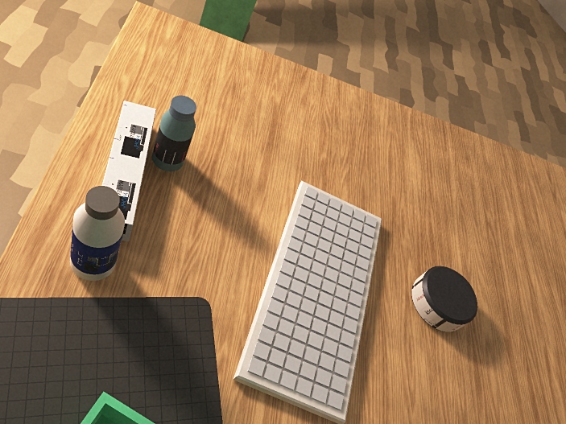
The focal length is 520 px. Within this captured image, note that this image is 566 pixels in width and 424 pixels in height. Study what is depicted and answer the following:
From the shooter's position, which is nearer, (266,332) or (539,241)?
(266,332)

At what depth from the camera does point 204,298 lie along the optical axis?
59.3 centimetres

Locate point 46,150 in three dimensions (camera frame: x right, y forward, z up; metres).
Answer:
(-0.626, 1.366, 0.162)

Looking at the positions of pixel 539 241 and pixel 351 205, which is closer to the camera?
pixel 351 205

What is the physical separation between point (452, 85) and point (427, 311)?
183.9cm

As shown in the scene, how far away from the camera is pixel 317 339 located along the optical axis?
598 millimetres

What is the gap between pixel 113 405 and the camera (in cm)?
45.7

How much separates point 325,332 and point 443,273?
199 millimetres

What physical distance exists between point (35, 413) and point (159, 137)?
332mm

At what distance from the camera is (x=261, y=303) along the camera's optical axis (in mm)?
602

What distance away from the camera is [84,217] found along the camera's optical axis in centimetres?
48.5

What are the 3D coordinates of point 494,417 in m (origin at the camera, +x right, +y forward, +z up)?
(0.264, 0.646, -0.256)

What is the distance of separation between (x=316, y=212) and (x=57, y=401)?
0.387 meters

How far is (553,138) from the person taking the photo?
234.7 centimetres

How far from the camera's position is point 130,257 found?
590 mm

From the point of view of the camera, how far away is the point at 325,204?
0.723 m

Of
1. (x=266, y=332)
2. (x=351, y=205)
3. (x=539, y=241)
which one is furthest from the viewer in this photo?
(x=539, y=241)

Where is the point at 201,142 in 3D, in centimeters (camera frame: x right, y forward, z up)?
(-11.4, 72.6, 9.8)

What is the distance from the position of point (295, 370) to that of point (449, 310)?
231mm

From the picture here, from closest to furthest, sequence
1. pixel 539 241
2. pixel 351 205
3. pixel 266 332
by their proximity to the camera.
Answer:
pixel 266 332, pixel 351 205, pixel 539 241

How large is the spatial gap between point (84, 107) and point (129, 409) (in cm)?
40.8

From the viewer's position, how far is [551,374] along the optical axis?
2.359 ft
